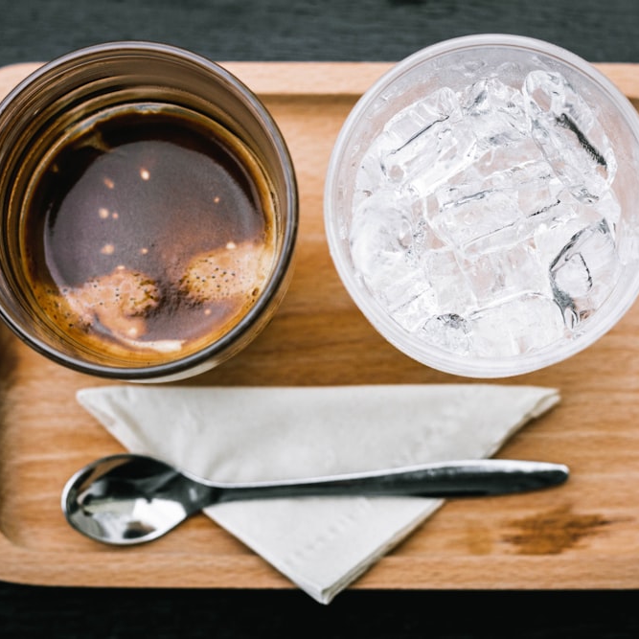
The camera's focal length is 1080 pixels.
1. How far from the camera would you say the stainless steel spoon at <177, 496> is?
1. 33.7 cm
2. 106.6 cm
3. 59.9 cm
1
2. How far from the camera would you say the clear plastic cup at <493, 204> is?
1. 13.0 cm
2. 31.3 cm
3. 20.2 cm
2
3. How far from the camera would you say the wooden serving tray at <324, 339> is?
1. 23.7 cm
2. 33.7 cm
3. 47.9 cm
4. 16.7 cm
2
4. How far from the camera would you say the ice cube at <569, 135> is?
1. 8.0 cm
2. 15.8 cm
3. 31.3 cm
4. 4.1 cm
3
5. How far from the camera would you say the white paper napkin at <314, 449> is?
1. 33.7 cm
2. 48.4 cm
1
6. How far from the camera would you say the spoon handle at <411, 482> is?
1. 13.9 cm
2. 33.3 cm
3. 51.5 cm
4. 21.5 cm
2
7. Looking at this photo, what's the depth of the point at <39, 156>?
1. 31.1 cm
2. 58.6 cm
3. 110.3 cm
1
